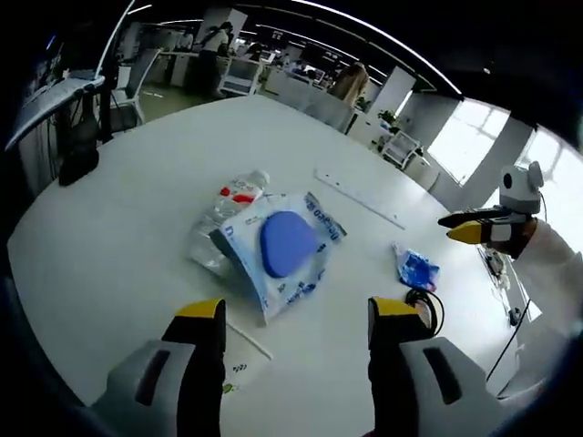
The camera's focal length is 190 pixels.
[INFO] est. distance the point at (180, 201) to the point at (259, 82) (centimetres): 263.8
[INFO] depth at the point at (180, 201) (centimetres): 24.4
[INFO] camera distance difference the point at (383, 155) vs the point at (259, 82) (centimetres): 84.9
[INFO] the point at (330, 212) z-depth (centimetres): 37.4
